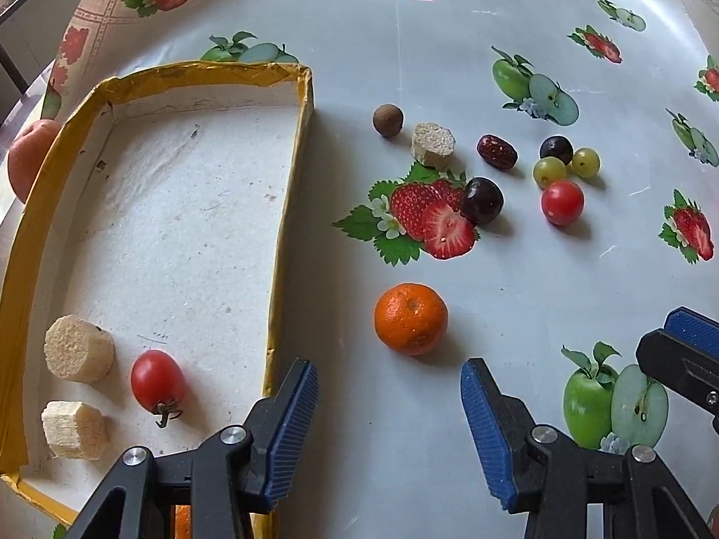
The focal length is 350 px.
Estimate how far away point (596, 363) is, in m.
0.184
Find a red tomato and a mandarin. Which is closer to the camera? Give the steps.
Red tomato: at (158, 379), depth ≈ 13.7 cm
Mandarin: at (411, 319), depth ≈ 16.1 cm
Compare the depths: 13.7 < 16.1
Closer: red tomato
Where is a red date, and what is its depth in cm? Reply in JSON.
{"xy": [496, 151], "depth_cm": 22.3}
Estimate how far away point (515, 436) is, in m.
0.076
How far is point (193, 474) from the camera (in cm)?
6.0
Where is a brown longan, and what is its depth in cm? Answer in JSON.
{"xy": [388, 120], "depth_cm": 21.8}
